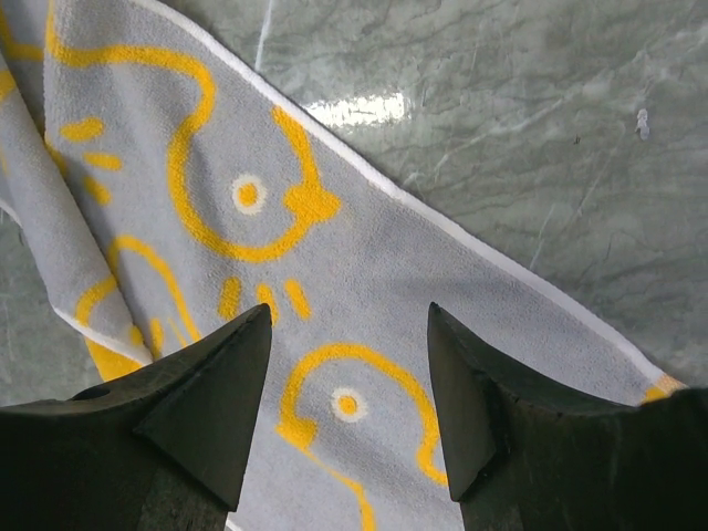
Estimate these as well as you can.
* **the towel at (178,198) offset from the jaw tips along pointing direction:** 3.2 inches.
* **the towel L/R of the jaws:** Left.
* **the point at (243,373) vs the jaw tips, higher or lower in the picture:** Lower.
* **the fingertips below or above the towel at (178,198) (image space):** Below.
